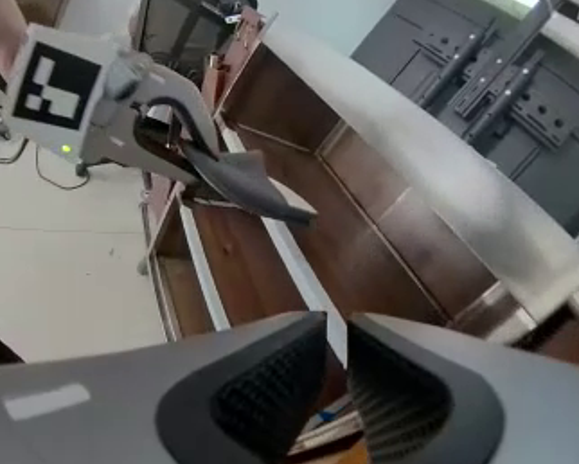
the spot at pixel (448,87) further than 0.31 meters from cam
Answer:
yes
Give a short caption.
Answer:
Two grippers at work over an open brown wooden unit.
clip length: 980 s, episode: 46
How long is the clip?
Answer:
The clip is 980 s long.
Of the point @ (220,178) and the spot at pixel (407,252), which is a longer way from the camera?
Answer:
the spot at pixel (407,252)
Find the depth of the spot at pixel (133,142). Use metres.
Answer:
around 0.226 meters
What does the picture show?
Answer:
It shows two grippers, one in the foreground and one with a square marker, by a brown wooden unit with open compartments.
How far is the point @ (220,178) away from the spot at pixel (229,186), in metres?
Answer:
around 0.011 meters
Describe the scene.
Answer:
A wrist or gripper camera looks down at a brown wooden piece of furniture with open compartments and pale edges, seen at a tilt. Black gripper fingers are at the bottom, and another grey gripper with a black-and-white square marker reaches in from the upper left. A pale floor is on the left, and a dark grey panel with metal brackets is at the upper right.
